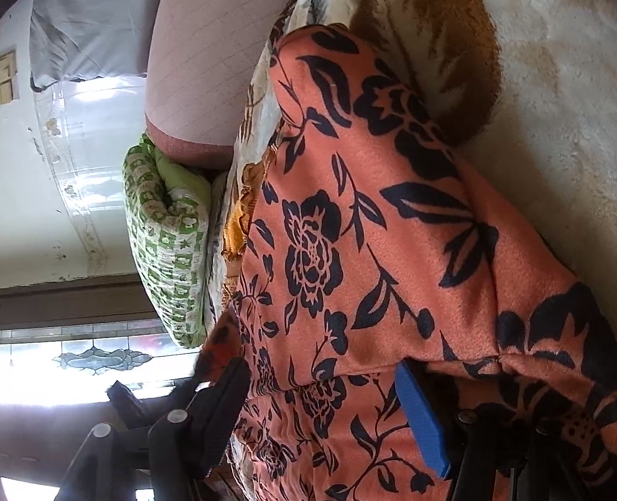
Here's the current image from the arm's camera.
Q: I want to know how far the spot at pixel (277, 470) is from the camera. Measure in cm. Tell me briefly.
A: The spot at pixel (277, 470) appears at a camera distance of 26.0 cm.
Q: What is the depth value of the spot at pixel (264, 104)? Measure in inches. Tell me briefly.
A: The range from the camera to the spot at pixel (264, 104) is 10.1 in.
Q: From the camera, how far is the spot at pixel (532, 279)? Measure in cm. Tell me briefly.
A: From the lens, the spot at pixel (532, 279) is about 6.0 cm away.
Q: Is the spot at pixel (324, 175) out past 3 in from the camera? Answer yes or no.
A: Yes
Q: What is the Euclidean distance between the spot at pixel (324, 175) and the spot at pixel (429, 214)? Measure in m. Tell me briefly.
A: The spot at pixel (324, 175) and the spot at pixel (429, 214) are 0.084 m apart.
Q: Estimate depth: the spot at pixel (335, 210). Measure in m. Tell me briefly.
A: In camera coordinates, the spot at pixel (335, 210) has a depth of 0.153 m.
